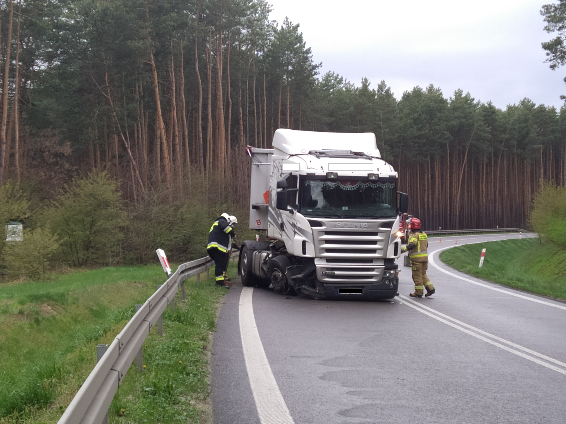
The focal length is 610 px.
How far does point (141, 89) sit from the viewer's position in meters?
40.1

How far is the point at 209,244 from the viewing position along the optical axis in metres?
15.1

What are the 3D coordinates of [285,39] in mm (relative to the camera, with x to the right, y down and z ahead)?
(218, -13614, 48219)

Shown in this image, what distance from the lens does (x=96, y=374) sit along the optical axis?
153 inches

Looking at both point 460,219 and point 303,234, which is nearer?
point 303,234

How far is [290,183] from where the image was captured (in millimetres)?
13164

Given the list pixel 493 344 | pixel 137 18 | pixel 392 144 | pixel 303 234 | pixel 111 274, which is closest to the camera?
pixel 493 344

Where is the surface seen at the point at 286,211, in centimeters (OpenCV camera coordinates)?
(7, -1, 1340)

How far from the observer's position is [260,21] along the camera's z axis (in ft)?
163

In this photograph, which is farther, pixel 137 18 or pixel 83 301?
pixel 137 18

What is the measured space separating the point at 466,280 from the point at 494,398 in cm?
1430

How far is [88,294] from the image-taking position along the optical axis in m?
14.4

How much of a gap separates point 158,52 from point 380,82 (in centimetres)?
4699

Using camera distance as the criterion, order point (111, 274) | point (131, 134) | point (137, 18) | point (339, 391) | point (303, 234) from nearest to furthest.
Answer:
point (339, 391)
point (303, 234)
point (111, 274)
point (137, 18)
point (131, 134)

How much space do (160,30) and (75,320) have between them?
78.4 ft

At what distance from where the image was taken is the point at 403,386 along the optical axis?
5.97 meters

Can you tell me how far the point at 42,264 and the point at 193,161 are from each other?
28417mm

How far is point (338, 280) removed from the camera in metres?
12.3

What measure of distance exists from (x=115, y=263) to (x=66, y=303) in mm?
12434

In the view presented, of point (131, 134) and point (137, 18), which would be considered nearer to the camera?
point (137, 18)

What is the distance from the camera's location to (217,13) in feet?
125

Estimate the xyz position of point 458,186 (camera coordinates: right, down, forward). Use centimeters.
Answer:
(2202, -323, 7638)

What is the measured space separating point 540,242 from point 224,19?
89.8 feet
